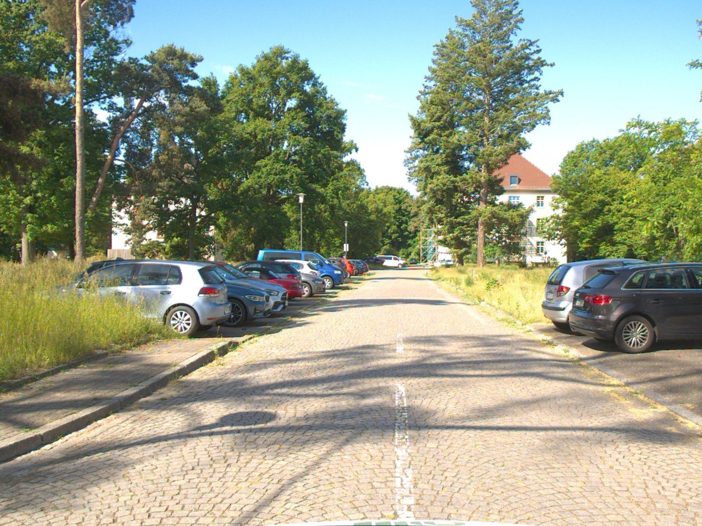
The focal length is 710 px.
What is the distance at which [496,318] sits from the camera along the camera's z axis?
19.6 meters

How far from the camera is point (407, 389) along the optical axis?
332 inches

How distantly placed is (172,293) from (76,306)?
9.77 ft

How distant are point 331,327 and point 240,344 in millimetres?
3673

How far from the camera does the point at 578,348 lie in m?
12.7

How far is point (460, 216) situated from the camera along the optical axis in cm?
7871

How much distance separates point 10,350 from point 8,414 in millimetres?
1937

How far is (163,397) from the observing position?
8.53m

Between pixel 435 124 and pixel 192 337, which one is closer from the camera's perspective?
pixel 192 337

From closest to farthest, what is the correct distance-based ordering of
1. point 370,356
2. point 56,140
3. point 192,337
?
1. point 370,356
2. point 192,337
3. point 56,140

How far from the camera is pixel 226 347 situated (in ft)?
40.3

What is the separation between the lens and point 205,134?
7345cm

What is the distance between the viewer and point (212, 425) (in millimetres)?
6970

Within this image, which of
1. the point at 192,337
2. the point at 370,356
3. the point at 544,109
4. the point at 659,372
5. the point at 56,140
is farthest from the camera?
the point at 544,109

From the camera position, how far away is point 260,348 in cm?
1306

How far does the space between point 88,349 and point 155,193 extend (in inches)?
2165

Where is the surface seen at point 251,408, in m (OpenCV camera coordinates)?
(-1.07, 1.49, 7.68)

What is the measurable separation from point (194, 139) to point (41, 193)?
1818 cm

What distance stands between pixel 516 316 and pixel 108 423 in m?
13.5

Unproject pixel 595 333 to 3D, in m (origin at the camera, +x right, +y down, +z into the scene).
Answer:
(4.14, 1.14, 11.89)

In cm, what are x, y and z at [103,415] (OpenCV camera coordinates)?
(-251, 148, 727)

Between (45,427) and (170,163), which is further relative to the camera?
(170,163)

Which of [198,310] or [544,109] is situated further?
[544,109]
